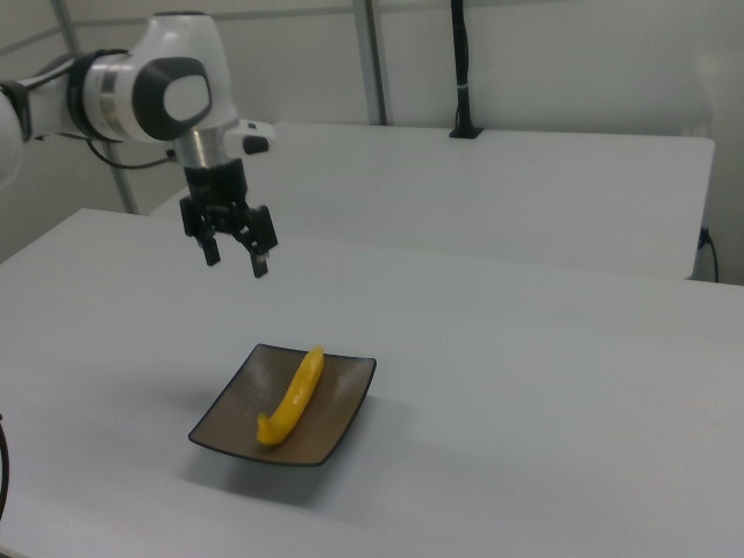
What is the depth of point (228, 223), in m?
0.93
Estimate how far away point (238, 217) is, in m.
0.93
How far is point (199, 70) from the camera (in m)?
0.80
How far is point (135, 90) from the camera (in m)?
0.74
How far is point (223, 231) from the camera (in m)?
0.96
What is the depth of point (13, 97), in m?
0.73
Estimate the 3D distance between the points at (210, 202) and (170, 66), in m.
0.19
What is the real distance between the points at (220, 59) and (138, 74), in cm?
12.5
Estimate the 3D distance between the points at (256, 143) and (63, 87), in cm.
22.7
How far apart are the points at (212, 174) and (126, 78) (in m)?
0.17
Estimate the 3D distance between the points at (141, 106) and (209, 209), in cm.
22.2
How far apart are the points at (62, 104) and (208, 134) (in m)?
0.16
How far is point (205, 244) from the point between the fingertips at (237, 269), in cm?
5.7
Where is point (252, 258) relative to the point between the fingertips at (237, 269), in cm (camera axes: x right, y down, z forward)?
3.0, -1.3, -4.8
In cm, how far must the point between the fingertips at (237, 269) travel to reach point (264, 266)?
5.8
